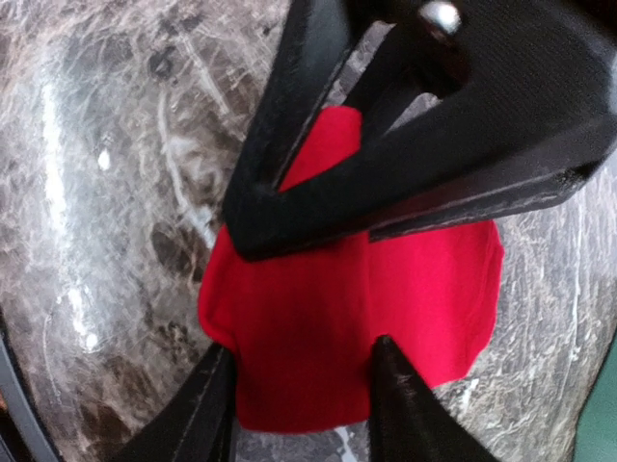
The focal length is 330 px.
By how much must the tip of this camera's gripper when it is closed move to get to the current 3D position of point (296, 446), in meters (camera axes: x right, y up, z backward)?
(-0.002, -0.047, -0.021)

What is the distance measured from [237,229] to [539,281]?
194mm

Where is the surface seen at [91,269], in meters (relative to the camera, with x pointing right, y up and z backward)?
(-0.057, -0.010, -0.078)

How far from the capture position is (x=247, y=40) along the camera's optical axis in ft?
0.314

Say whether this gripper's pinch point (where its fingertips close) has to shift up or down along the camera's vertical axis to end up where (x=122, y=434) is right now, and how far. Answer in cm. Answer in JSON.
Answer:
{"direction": "down", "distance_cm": 3.2}

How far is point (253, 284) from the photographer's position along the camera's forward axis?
0.251ft

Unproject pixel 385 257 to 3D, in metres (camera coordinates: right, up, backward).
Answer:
(0.029, -0.008, -0.107)

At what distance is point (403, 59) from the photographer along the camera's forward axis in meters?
0.077

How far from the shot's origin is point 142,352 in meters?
0.083

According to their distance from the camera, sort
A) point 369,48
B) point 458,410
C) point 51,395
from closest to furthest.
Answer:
point 51,395, point 369,48, point 458,410

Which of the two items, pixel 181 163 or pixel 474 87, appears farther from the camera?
pixel 181 163

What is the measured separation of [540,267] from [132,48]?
9.24 inches

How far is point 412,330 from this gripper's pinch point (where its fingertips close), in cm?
4.9

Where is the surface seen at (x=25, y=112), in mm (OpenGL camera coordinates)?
(-79, 35, -68)

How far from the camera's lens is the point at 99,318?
0.256ft

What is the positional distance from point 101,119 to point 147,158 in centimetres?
1.9

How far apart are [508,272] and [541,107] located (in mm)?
155

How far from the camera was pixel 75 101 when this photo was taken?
0.075 m

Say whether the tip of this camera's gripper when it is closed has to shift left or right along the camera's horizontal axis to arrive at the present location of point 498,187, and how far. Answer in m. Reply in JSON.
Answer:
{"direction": "right", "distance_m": 0.029}

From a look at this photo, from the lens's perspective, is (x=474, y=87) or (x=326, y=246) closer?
(x=474, y=87)

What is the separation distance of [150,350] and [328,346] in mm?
51

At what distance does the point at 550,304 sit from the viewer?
0.180 metres

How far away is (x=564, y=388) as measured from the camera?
0.680 feet

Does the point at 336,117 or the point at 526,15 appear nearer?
the point at 526,15

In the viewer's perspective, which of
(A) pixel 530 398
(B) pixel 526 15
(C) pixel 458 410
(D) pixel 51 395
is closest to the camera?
(B) pixel 526 15

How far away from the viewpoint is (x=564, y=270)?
19.0cm

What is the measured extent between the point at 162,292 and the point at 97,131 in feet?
0.161
